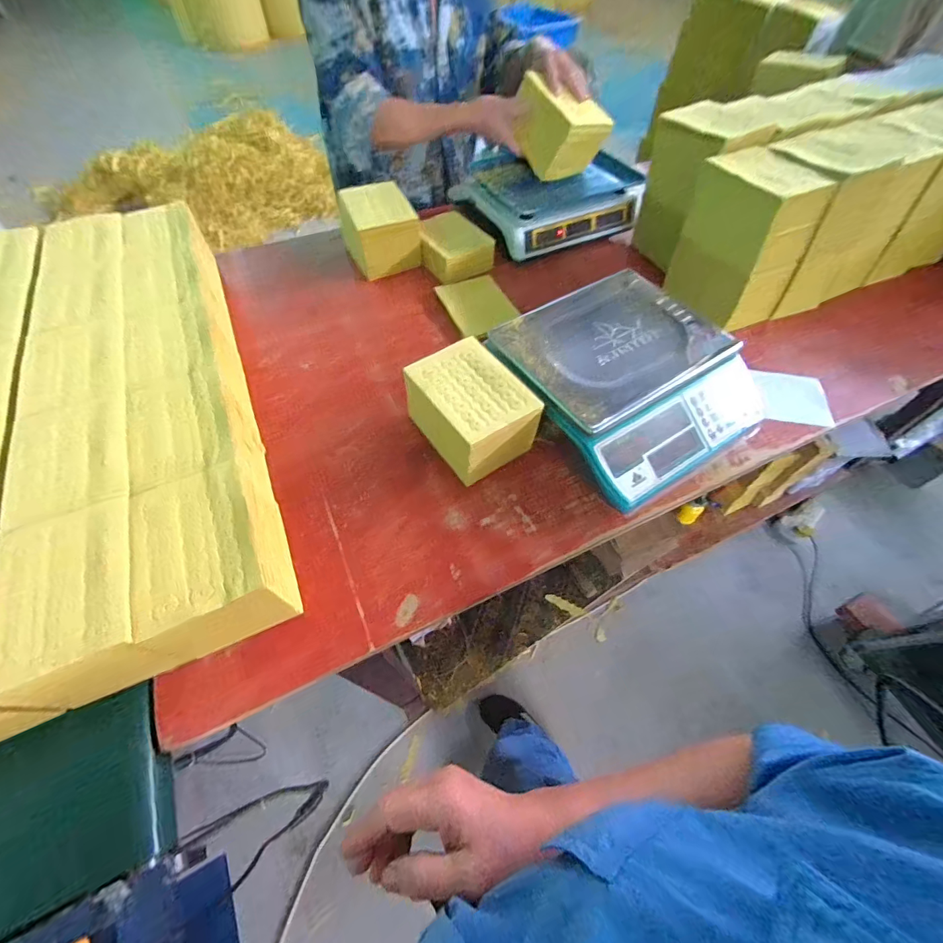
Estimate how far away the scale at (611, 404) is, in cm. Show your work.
Opposite edges: (572, 291), (705, 462)
True size ≈ 31.6 cm
Size in pixels = √((705 - 572)² + (462 - 291)²) = 217 px
Focal length ≈ 420 px
Depth = focal length × true size / size in pixels = 420 × 31.6 / 217 = 61.2 cm
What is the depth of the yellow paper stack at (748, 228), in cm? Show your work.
Opposite edges: (781, 155), (703, 318)
True size ≈ 31.3 cm
Size in pixels = √((781 - 703)² + (318 - 155)²) = 181 px
Depth = focal length × true size / size in pixels = 420 × 31.3 / 181 = 72.6 cm
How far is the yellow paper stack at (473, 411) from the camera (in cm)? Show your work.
Opposite edges: (429, 355), (514, 460)
True size ≈ 19.0 cm
Size in pixels = √((514 - 429)² + (460 - 355)²) = 135 px
Depth = focal length × true size / size in pixels = 420 × 19.0 / 135 = 59.1 cm
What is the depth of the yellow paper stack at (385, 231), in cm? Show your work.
Opposite edges: (379, 182), (379, 279)
True size ≈ 19.6 cm
Size in pixels = 279 - 182 = 97 px
Depth = focal length × true size / size in pixels = 420 × 19.6 / 97 = 84.9 cm
